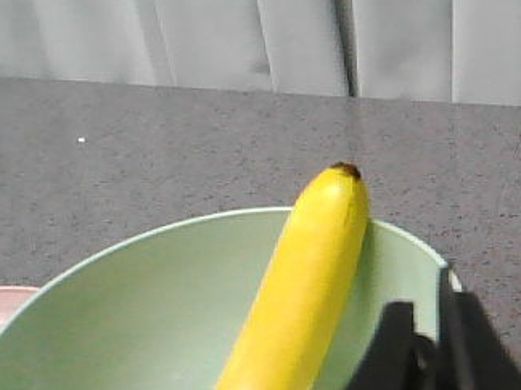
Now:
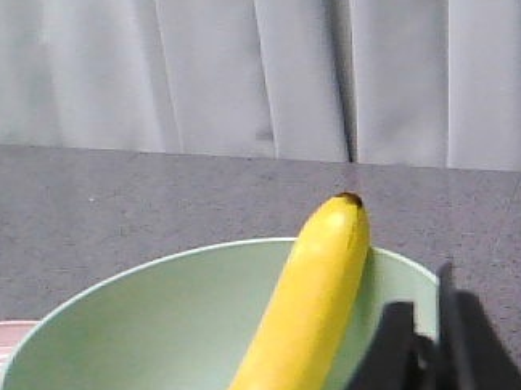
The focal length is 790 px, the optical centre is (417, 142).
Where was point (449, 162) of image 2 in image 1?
[454, 96]
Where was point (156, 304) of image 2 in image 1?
[143, 279]
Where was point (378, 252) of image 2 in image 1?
[378, 225]
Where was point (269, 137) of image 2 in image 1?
[265, 69]
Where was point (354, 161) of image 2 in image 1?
[355, 95]
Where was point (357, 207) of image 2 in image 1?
[354, 180]
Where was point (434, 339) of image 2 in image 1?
on the gripper
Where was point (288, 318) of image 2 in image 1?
[282, 301]
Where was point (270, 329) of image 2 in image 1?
[264, 313]
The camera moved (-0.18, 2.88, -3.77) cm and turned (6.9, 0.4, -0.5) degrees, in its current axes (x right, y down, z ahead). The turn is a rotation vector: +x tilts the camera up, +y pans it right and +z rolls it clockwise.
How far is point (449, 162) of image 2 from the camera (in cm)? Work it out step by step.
In image 1: (454, 96)
Lens distortion: small
With the camera's turn undone = (454, 96) rotated by (-6.9, -0.4, 0.5) degrees = (448, 192)
Disparity in y = 192 - 162 = 30 px
Pixels from centre = 192 - 142 = 50 px
Depth = (focal length * move down - pixels from centre * move ahead) / disparity = (790 * 2.88 - 50 * (-3.77)) / 30 = (2275.2 - (-188.5)) / 30 = 2463.7 / 30 = 82.1 cm
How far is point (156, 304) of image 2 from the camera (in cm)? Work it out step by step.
In image 1: (143, 279)
Lens distortion: small
With the camera's turn undone = (143, 279) rotated by (-6.9, -0.4, 0.5) degrees = (127, 378)
Disparity in y = 378 - 304 = 74 px
Pixels from centre = 378 - 142 = 236 px
Depth = (focal length * move down - pixels from centre * move ahead) / disparity = (790 * 2.88 - 236 * (-3.77)) / 74 = (2275.2 - (-889.72)) / 74 = 3164.92 / 74 = 42.8 cm
